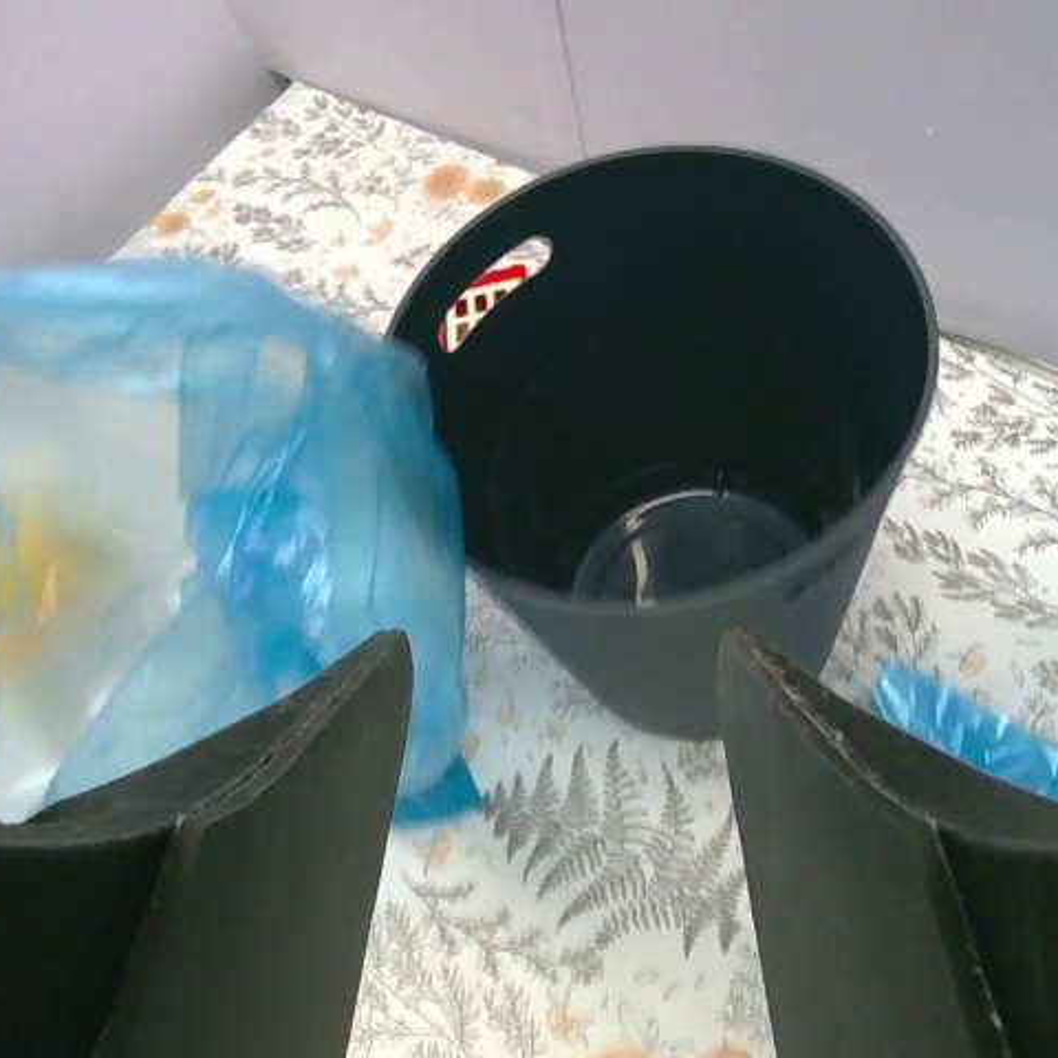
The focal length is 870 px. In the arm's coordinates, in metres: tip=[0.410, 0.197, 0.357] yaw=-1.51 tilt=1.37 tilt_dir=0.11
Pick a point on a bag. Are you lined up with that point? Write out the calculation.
Bag: pixel (274, 472)
Where the gripper would land if lowered straight down: (708, 884)
Offset right in the picture ≈ -0.108 m
Offset up in the picture ≈ 0.091 m
Picture right, in the arm's axes = (cos(yaw), sin(yaw)) = (cos(-1.51), sin(-1.51)) = (0.061, -0.998)
Picture up, in the arm's axes = (-sin(yaw), cos(yaw)) = (0.998, 0.061)
Move = offset right * picture right + offset up * picture up = -0.108 * (0.061, -0.998) + 0.091 * (0.998, 0.061) = (0.084, 0.113) m
New position = tip + move = (0.410, 0.197) + (0.084, 0.113) = (0.494, 0.310) m
Length of the move = sqrt(0.084^2 + 0.113^2) = 0.141 m
Lined up (within 0.02 m)? 0.141 >= 0.02, so no
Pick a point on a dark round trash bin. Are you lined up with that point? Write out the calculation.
Dark round trash bin: pixel (682, 419)
Where the gripper would land if lowered straight down: (708, 884)
Offset right in the picture ≈ 0.007 m (measured parallel to the ground, though from here the point appears left of the landing spot)
Offset up in the picture ≈ 0.227 m
Picture right, in the arm's axes = (cos(yaw), sin(yaw)) = (cos(-1.51), sin(-1.51)) = (0.061, -0.998)
Picture up, in the arm's axes = (-sin(yaw), cos(yaw)) = (0.998, 0.061)
Move = offset right * picture right + offset up * picture up = 0.007 * (0.061, -0.998) + 0.227 * (0.998, 0.061) = (0.227, 0.007) m
New position = tip + move = (0.410, 0.197) + (0.227, 0.007) = (0.637, 0.204) m
Length of the move = sqrt(0.227^2 + 0.007^2) = 0.227 m
Lined up (within 0.02 m)? 0.227 >= 0.02, so no
